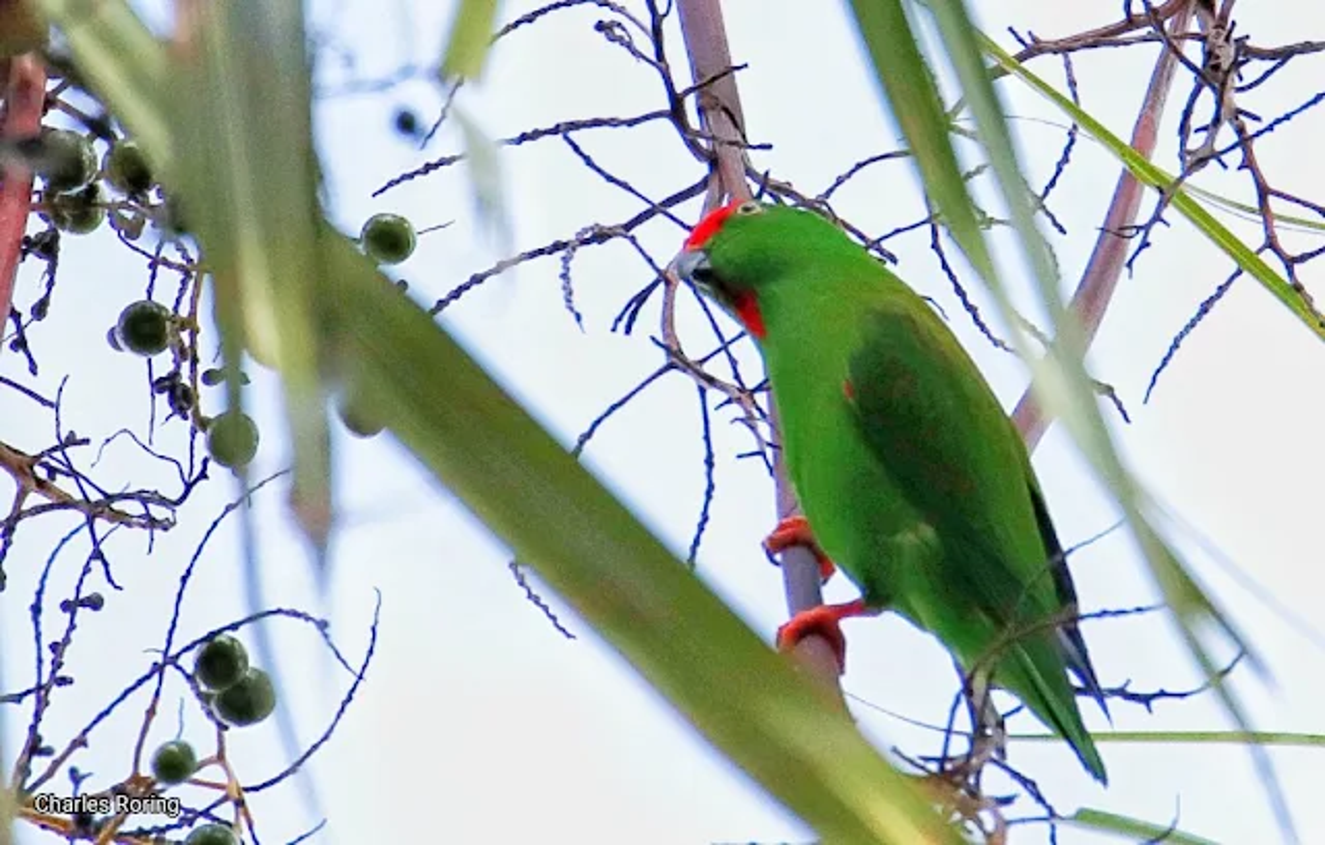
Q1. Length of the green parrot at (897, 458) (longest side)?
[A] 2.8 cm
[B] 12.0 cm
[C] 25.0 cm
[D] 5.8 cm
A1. [B]

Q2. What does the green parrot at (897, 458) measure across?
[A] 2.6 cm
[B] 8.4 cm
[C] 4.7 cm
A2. [C]

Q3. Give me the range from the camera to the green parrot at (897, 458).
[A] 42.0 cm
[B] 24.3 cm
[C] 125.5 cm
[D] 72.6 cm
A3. [A]

